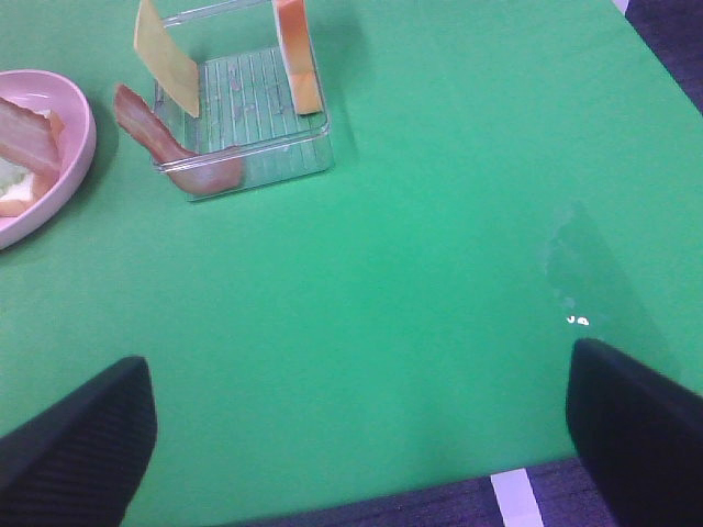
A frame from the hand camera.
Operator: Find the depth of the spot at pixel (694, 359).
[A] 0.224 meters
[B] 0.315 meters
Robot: B
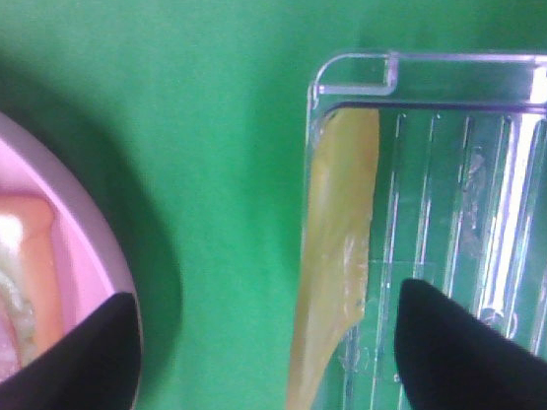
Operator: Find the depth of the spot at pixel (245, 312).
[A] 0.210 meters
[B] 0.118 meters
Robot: A
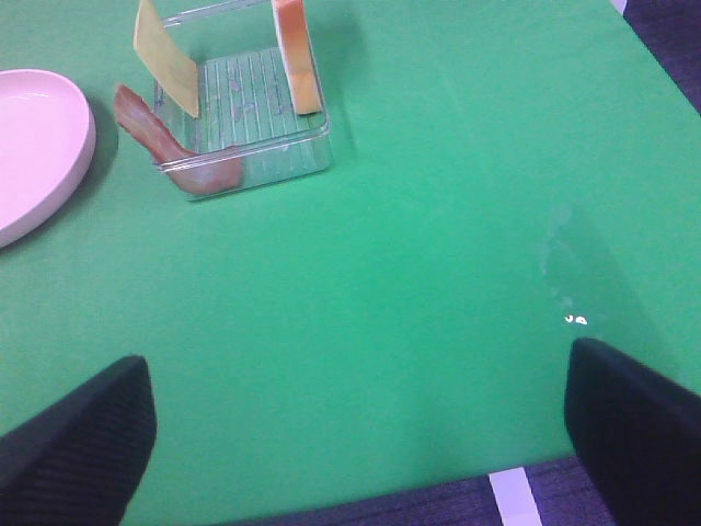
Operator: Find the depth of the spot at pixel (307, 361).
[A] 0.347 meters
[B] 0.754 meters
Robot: A
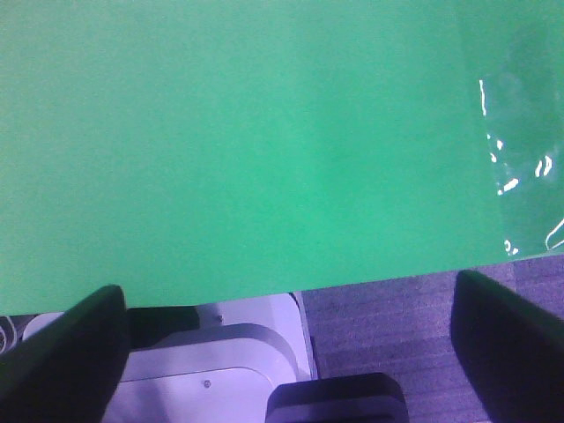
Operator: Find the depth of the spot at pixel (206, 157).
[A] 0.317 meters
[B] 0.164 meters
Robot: A
